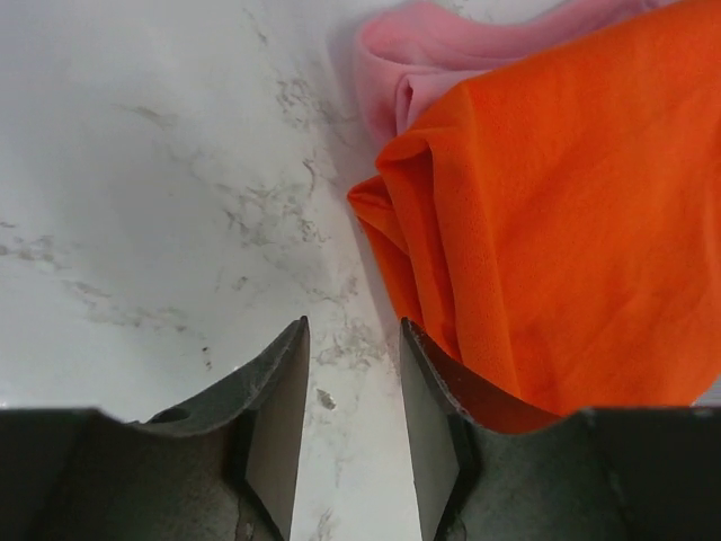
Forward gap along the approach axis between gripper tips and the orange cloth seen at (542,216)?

4.8 cm

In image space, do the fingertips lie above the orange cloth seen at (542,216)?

No

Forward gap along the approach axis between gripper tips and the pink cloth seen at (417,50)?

10.7 cm

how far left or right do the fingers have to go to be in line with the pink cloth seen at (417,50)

Right: 2.7 cm

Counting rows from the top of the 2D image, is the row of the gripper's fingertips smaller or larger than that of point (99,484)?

Smaller

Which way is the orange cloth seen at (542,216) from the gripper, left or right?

Right

